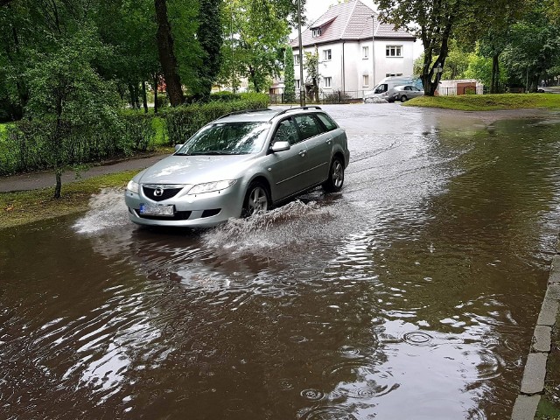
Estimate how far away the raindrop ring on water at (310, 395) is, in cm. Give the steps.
Edges: (300, 393), (324, 396)
Physical size ≈ 15.8 cm
Apparent size = √((324 - 300)² + (396 - 393)²) = 24 px
Focal length ≈ 550 px
Depth = focal length · physical size / apparent size = 550 · 15.8 / 24 = 362.1 cm
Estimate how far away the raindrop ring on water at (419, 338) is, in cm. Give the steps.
Edges: (402, 338), (432, 338)
Physical size ≈ 23.5 cm
Apparent size = 432 - 402 = 30 px
Depth = focal length · physical size / apparent size = 550 · 23.5 / 30 = 430.8 cm
